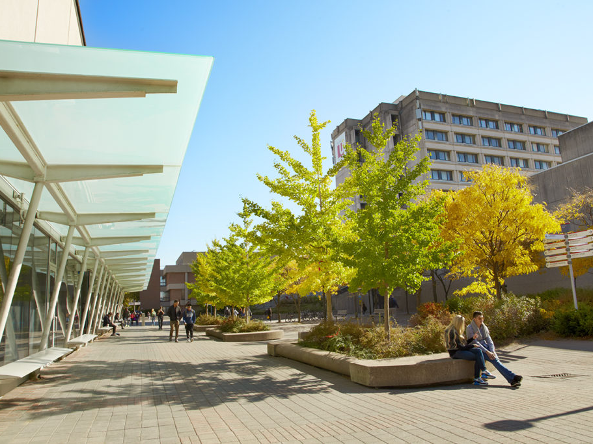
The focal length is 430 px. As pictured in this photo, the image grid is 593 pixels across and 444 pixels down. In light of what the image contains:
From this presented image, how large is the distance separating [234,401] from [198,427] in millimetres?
1548

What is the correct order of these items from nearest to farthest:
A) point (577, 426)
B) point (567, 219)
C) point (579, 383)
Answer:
point (577, 426), point (579, 383), point (567, 219)

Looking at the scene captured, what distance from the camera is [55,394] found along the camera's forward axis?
27.0 ft

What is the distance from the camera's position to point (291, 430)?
215 inches

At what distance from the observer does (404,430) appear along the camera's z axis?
17.1 ft

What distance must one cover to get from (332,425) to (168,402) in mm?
3120

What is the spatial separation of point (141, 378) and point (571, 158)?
35906 mm

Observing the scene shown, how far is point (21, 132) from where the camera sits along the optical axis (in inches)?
270

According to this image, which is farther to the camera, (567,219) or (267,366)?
(567,219)

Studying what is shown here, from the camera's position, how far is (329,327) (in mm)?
11556

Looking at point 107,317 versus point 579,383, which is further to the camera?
point 107,317

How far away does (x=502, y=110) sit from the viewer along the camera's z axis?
66361mm

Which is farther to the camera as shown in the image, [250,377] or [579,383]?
[250,377]

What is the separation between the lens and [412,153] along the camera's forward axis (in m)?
11.2

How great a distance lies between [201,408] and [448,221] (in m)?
15.7

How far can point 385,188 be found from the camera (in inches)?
414

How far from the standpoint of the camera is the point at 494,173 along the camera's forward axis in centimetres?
1809

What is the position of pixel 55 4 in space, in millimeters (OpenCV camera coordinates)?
(-5374, -4867, 9709)

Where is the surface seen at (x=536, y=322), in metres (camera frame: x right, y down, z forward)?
(8.02, 3.35, 14.39)

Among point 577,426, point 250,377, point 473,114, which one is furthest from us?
point 473,114

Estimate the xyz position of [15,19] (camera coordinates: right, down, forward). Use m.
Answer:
(-4.44, -3.20, 6.87)

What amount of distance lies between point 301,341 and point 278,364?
1.05 meters

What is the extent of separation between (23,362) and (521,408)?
8564mm
